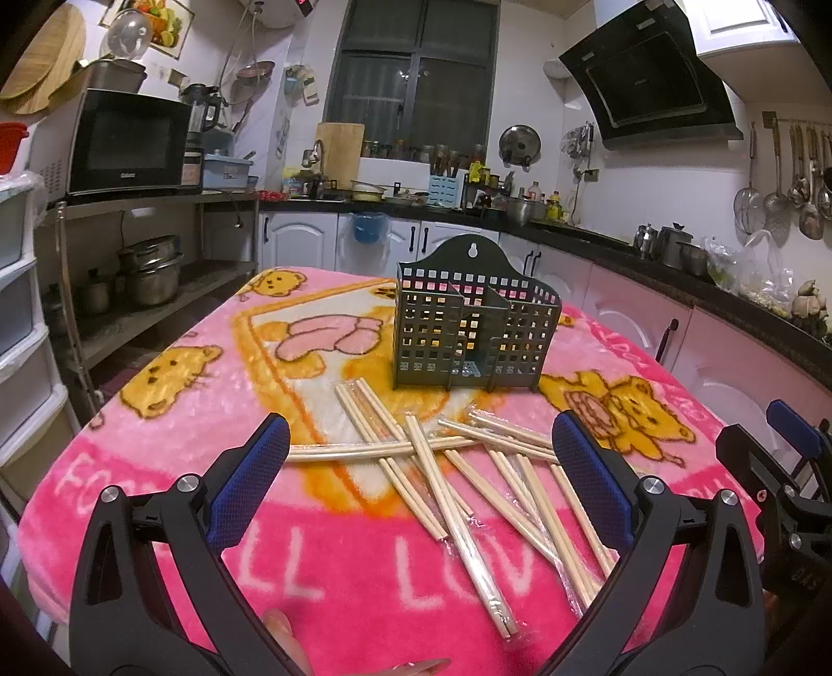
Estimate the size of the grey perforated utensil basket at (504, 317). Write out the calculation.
Physical span ~ 17.3 cm
Edge pixels: (475, 387), (481, 236)
Apparent span = sqrt((481 - 475)**2 + (387 - 236)**2) = 151 px
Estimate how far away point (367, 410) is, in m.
0.292
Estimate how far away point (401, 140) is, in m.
1.882
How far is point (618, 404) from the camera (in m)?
0.341
